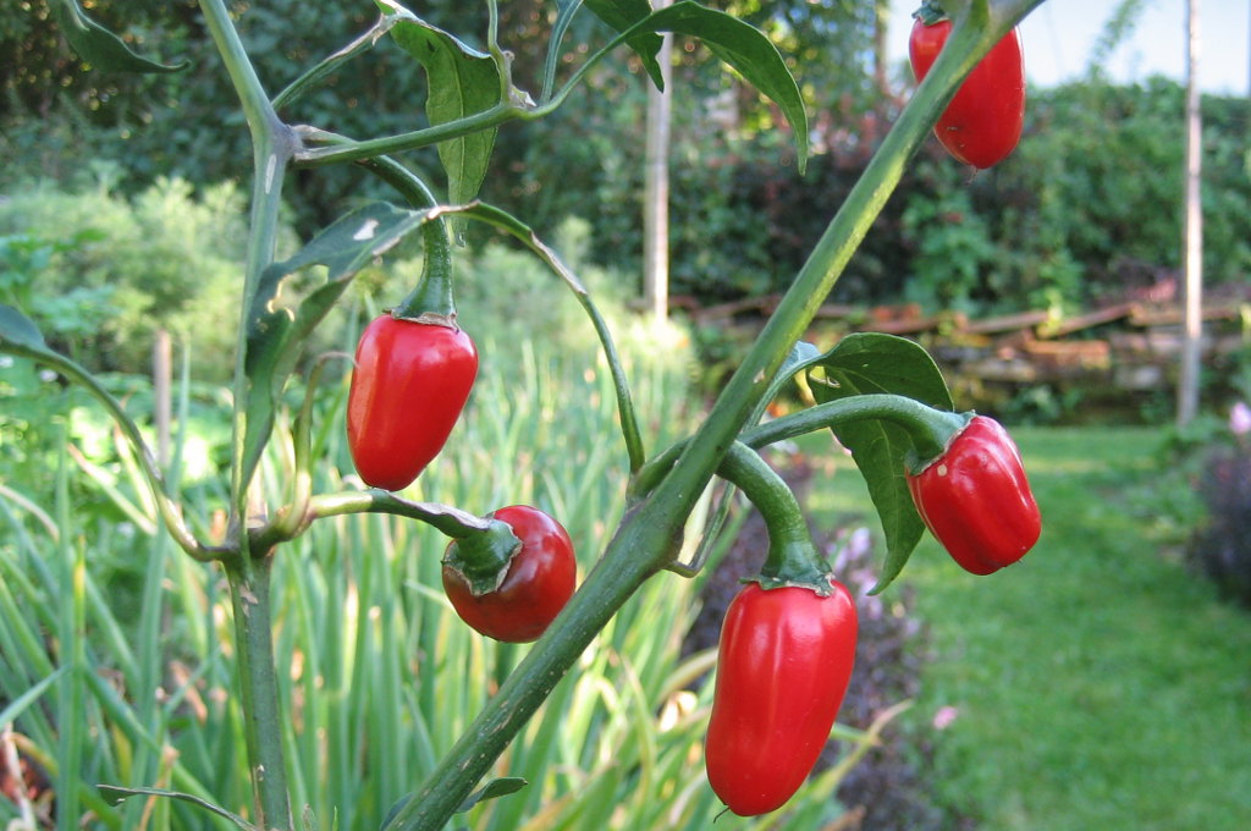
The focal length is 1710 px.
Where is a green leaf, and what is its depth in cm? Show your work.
Location: (308, 313)
Edge pixels: (243, 468), (378, 203)
Size in pixels = √((378 − 243)² + (468 − 203)²) = 297 px
Actual size ≈ 5.8 cm
Depth = focal length × actual size ÷ size in pixels = 1710 × 5.8 ÷ 297 = 33.4 cm
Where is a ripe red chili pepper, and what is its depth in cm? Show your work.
Location: (777, 692)
Edge pixels: (739, 815), (806, 589)
Size in pixels = √((806 − 739)² + (815 − 589)²) = 236 px
Actual size ≈ 5.1 cm
Depth = focal length × actual size ÷ size in pixels = 1710 × 5.1 ÷ 236 = 37.0 cm
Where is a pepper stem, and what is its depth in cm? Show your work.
Location: (778, 523)
Edge pixels: (736, 442), (821, 594)
Size in pixels = √((821 − 736)² + (594 − 442)²) = 174 px
Actual size ≈ 3.8 cm
Depth = focal length × actual size ÷ size in pixels = 1710 × 3.8 ÷ 174 = 37.3 cm
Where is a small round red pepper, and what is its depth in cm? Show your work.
Location: (979, 499)
Edge pixels: (962, 429), (996, 570)
Size in pixels = √((996 − 962)² + (570 − 429)²) = 145 px
Actual size ≈ 3.2 cm
Depth = focal length × actual size ÷ size in pixels = 1710 × 3.2 ÷ 145 = 37.7 cm
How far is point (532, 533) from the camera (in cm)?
40.9
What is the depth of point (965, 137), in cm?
39.1
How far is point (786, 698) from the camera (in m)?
0.368
